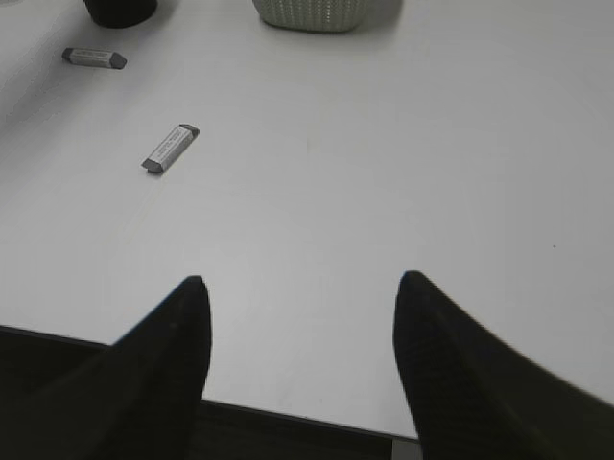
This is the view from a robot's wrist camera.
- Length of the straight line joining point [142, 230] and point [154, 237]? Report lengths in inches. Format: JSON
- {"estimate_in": 0.5}
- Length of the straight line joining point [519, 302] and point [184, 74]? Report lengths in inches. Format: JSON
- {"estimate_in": 15.0}
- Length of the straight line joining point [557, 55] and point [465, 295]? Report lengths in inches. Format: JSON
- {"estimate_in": 11.8}
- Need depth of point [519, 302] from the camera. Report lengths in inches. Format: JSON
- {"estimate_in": 13.8}
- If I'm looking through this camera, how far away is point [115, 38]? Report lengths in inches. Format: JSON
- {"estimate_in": 20.7}
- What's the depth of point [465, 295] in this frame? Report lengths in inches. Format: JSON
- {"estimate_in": 13.9}
